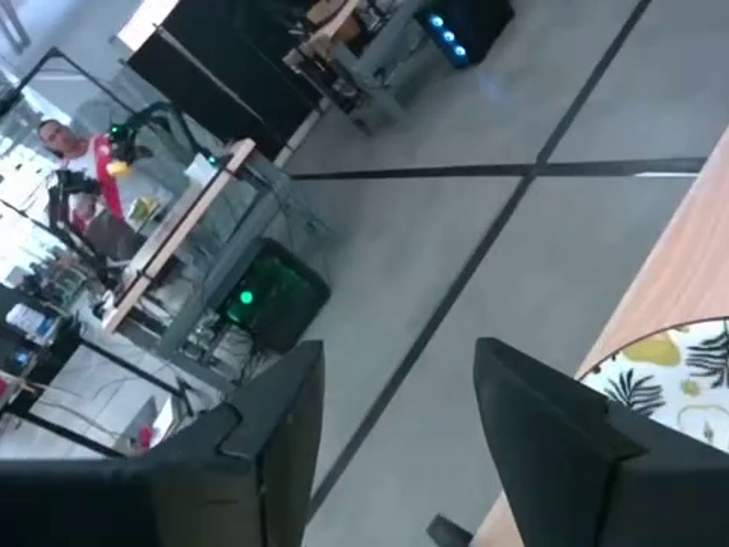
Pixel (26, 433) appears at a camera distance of 2.75 m.
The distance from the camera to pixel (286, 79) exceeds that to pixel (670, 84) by 2.51 m.
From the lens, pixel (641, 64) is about 2.12 m away.
